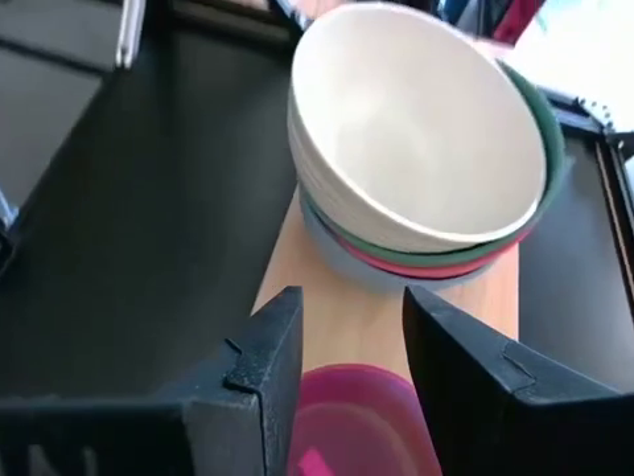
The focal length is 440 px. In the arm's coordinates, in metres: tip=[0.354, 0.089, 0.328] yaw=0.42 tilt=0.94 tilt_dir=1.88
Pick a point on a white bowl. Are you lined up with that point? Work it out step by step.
White bowl: pixel (420, 165)
Where the gripper would land if it went straight down: (277, 458)
Offset right in the image ≈ 0.076 m
Offset up in the image ≈ 0.162 m
Image right, in the arm's axes = (cos(yaw), sin(yaw)) = (cos(0.42), sin(0.42)) = (0.913, 0.408)
Image up, in the arm's axes = (-sin(yaw), cos(yaw)) = (-0.408, 0.913)
Move = offset right × image right + offset up × image up = 0.076 × (0.913, 0.408) + 0.162 × (-0.408, 0.913) = (0.003, 0.179) m
Target = tip + move = (0.354, 0.089) + (0.003, 0.179) = (0.357, 0.268) m
Distance to move = √(0.003² + 0.179²) = 0.179 m
Lined up (within 0.02 m)? 0.179 ≥ 0.02, so no
